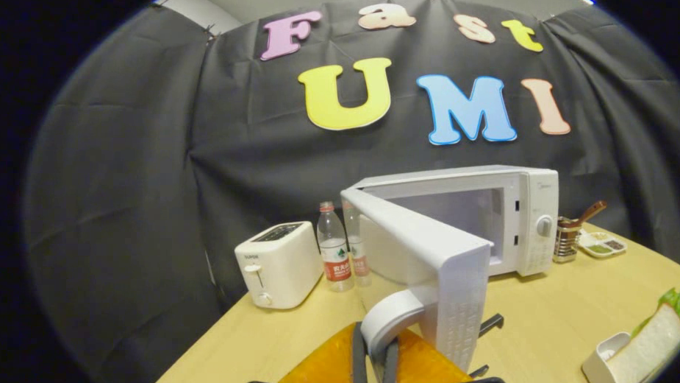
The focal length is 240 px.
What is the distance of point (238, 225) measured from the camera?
87.5 cm

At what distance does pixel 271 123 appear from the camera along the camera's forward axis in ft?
2.720

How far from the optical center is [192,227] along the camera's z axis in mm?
789

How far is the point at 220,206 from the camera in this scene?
870mm

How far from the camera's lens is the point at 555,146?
0.657 m

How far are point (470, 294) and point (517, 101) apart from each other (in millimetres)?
1013

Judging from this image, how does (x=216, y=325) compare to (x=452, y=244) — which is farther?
(x=216, y=325)

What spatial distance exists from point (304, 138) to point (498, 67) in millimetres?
884

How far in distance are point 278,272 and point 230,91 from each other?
863 mm

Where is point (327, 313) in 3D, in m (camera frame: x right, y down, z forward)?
(-0.035, 0.295, 0.445)

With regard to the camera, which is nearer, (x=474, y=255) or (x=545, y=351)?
(x=474, y=255)

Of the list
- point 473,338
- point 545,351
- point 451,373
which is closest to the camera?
point 451,373

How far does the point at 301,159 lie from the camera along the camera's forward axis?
32.44 inches

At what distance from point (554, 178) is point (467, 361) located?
1.478 ft

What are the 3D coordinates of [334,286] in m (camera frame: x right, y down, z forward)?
(-0.018, 0.270, 0.547)

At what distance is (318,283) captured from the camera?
1.996 feet

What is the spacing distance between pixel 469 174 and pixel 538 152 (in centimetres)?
62.4

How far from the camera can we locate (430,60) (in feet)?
2.482

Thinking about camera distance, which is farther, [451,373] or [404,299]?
[404,299]

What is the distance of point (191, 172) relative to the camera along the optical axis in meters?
0.844

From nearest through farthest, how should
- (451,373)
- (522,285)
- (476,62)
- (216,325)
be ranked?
(451,373), (522,285), (216,325), (476,62)

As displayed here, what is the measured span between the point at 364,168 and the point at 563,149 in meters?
0.868

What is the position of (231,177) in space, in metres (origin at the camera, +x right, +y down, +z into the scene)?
(-0.425, -0.070, 0.851)
